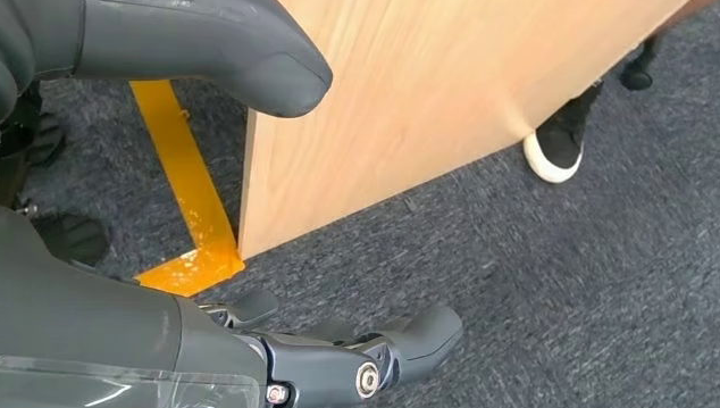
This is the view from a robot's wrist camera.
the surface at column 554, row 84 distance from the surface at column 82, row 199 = 0.81 m
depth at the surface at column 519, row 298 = 0.99 m
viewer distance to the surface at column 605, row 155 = 1.21 m
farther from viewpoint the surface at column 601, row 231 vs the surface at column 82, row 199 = the surface at column 601, row 231
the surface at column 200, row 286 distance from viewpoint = 0.82 m
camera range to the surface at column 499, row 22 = 0.47 m
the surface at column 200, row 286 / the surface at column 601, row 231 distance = 0.86 m
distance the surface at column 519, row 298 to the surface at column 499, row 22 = 0.66 m
